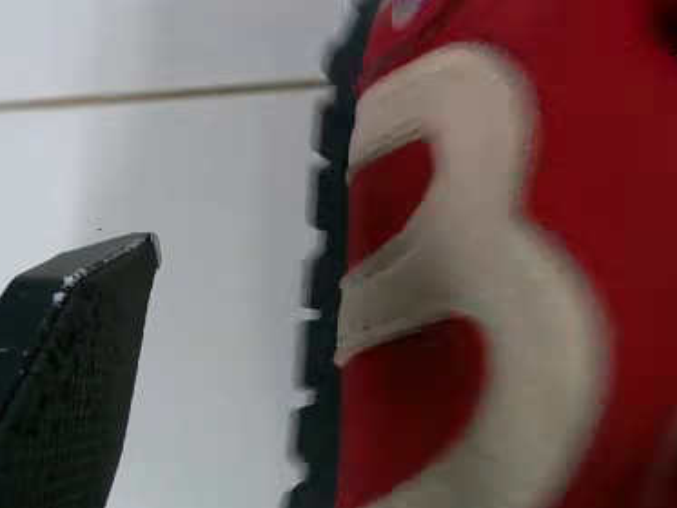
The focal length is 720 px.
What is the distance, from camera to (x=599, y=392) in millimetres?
74

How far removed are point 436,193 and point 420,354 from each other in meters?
0.021

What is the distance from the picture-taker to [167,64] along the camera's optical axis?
0.183 m

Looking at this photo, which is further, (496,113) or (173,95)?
(173,95)

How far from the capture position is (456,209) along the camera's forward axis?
90 mm

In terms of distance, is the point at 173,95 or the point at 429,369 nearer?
the point at 429,369

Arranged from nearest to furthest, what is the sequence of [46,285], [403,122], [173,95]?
[46,285]
[403,122]
[173,95]

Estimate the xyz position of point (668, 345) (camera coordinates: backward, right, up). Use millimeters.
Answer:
(-76, 35, -10)

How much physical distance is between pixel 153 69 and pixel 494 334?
0.440 ft

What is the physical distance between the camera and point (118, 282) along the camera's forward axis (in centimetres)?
8.6

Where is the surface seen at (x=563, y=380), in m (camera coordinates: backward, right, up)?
(-0.077, 0.024, -0.013)

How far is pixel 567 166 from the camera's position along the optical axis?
0.083m

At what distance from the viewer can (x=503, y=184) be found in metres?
0.088

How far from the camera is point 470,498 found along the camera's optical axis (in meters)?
0.081

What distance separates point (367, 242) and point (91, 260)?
0.040 meters

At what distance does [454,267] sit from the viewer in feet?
0.295

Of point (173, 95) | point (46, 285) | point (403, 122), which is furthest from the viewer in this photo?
point (173, 95)

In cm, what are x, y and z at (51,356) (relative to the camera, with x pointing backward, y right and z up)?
(-6.8, -2.7, -1.0)

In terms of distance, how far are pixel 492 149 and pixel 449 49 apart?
0.017 m

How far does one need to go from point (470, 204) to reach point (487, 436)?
28 mm

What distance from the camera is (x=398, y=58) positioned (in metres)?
0.108

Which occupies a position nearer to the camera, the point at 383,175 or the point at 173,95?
the point at 383,175
